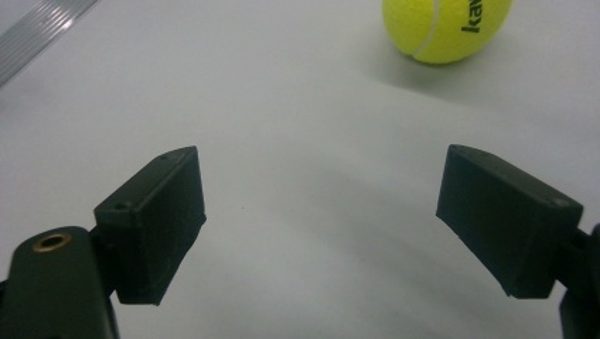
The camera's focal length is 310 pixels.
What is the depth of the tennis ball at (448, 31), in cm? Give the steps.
Actual size ≈ 5.3 cm
Edge pixels: (388, 31), (495, 31)
Apparent size = 495 − 388 = 107 px
Depth = focal length × actual size / apparent size = 310 × 5.3 / 107 = 15.4 cm
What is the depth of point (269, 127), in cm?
20.2
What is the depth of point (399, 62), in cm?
20.1
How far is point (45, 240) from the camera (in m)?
0.066
